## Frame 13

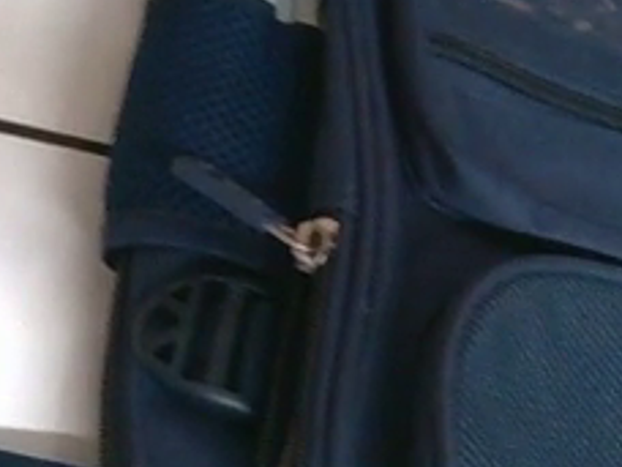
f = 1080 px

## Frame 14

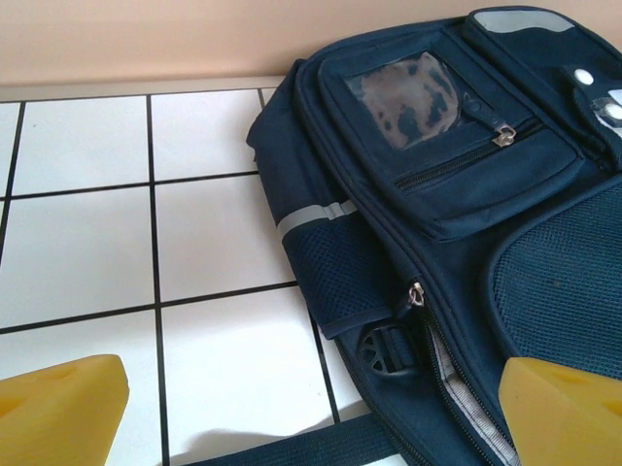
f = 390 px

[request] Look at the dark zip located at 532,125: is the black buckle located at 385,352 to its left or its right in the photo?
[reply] left
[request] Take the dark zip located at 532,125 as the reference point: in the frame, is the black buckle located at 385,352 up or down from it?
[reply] down
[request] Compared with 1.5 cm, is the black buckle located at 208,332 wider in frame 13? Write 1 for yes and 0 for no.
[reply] 1
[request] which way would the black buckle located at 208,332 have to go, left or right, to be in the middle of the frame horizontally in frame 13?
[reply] right
